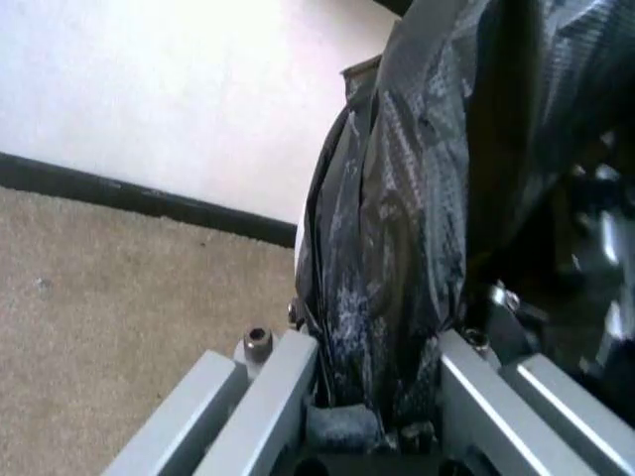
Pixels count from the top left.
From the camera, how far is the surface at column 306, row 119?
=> 49.4 centimeters
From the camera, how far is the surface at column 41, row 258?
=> 50.1 centimeters
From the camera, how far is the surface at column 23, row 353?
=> 44.1 centimeters
